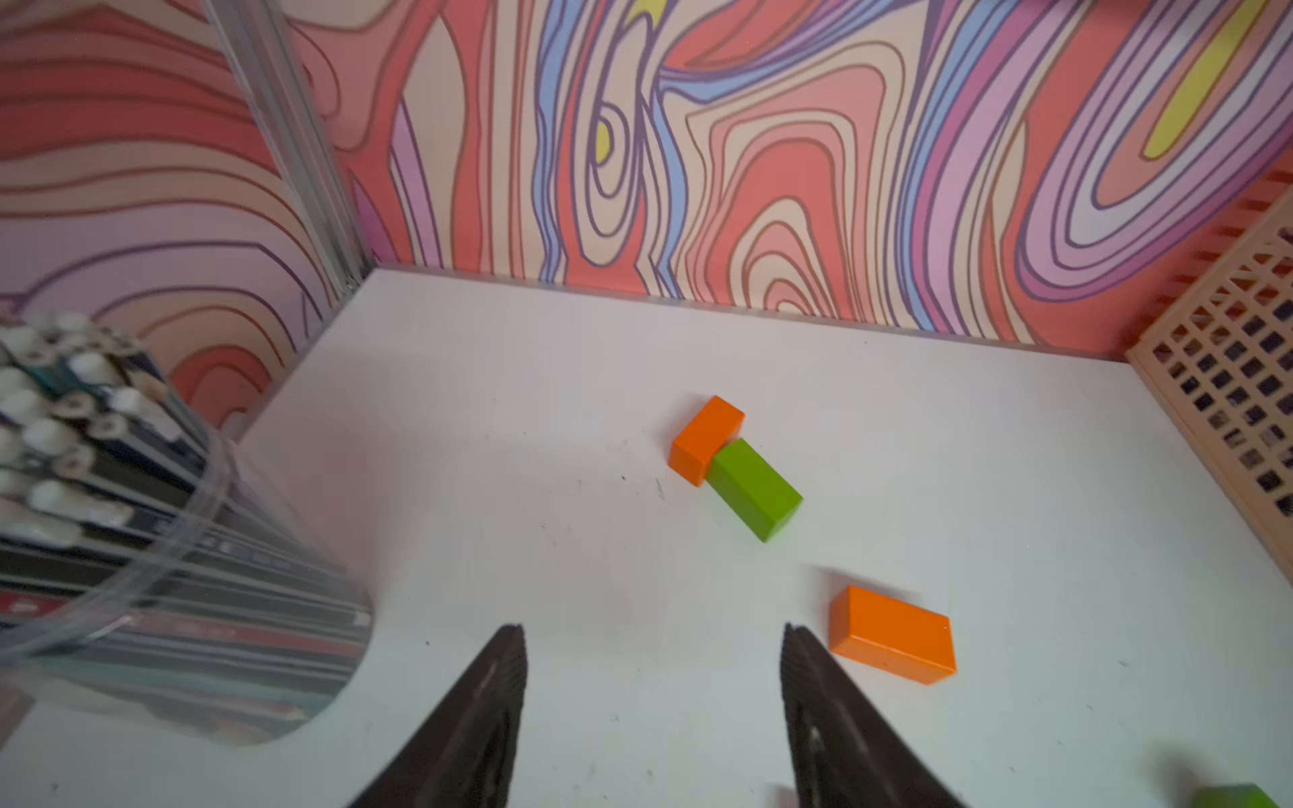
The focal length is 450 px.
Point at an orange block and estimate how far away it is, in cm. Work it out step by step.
Location: (892, 633)
Edges: (882, 670), (905, 603)
Size in the image = sqrt((905 - 882)**2 + (670 - 603)**2) = 71 px
Actual size ~ 3.9 cm
Distance = focal length * actual size / size in the image = 450 * 3.9 / 71 = 24.7 cm
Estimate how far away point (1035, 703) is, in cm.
26.7
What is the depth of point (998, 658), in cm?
28.1
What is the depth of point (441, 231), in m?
0.477
